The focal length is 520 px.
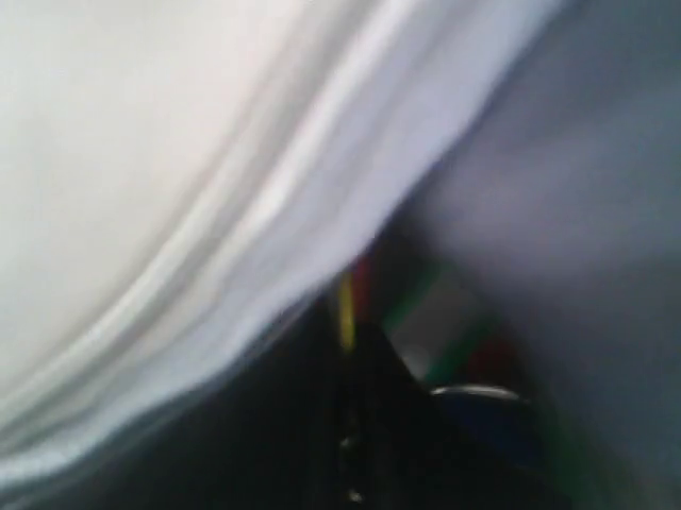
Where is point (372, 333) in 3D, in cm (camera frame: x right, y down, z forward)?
(0.7, 2.2, 11.4)

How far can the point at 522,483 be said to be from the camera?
0.062m

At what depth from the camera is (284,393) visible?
9.0 cm

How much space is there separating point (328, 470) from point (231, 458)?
0.045 ft

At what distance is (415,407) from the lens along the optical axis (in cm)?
8.4

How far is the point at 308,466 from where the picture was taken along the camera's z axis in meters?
0.068

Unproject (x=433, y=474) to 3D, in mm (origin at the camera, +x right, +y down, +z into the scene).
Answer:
(12, 30, 65)

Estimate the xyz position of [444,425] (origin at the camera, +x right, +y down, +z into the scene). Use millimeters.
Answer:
(16, 29, 79)

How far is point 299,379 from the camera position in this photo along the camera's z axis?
3.72 inches

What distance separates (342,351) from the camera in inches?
4.16

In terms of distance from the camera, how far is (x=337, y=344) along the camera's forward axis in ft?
0.357

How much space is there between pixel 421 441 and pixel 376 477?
0.43 inches

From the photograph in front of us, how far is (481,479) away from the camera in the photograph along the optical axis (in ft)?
0.208

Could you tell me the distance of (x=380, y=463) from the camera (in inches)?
2.70
